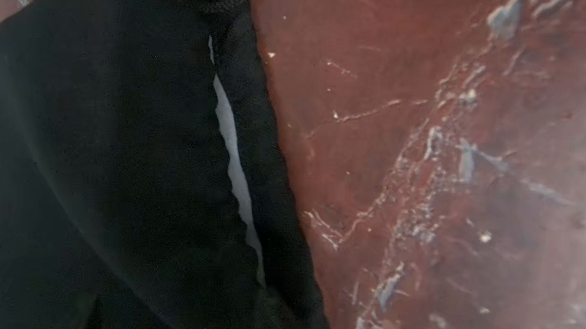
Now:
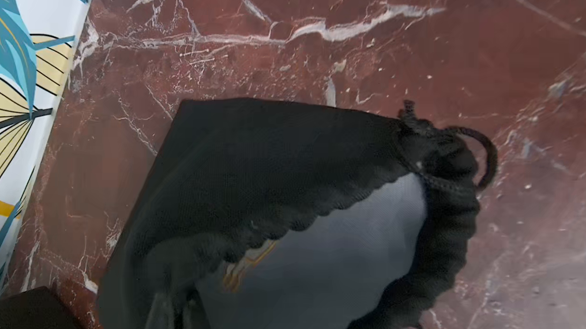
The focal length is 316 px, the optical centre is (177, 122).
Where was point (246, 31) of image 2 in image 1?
hidden
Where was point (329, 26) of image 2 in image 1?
hidden
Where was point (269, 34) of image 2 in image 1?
hidden
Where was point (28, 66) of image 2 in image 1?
out of view
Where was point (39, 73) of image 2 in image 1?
out of view
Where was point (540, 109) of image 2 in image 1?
[478, 69]
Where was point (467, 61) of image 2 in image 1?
[323, 6]
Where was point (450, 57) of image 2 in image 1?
[295, 6]
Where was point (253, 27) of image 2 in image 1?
hidden
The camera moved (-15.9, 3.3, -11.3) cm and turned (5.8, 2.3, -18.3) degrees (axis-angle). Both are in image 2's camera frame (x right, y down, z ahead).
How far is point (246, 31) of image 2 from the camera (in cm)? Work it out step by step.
Same point in image 1: hidden, so can't triangulate
Depth ≈ 32.7 cm
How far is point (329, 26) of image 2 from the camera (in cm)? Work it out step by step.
Same point in image 1: hidden, so can't triangulate
Depth ≈ 28.7 cm
